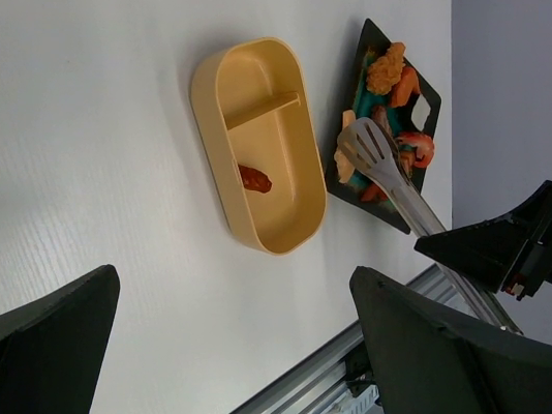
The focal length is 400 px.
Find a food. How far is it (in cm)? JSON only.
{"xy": [384, 74], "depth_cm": 46.0}
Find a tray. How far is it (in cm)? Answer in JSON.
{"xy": [248, 99], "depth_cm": 37.9}
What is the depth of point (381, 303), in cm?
12.0
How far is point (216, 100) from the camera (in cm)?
31.1
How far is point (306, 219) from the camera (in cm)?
41.9
